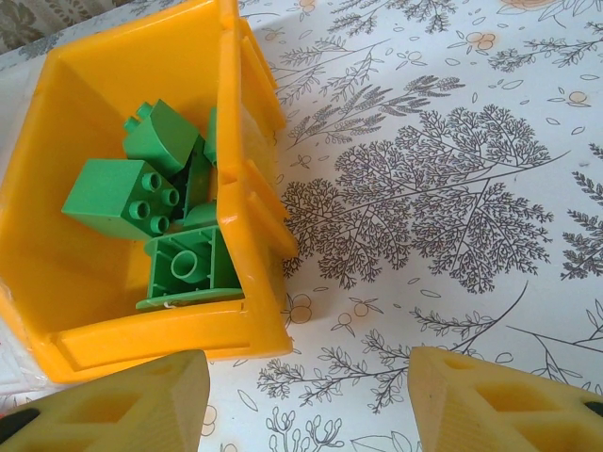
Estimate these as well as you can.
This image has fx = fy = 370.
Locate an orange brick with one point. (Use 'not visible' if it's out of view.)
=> not visible
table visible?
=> Yes.
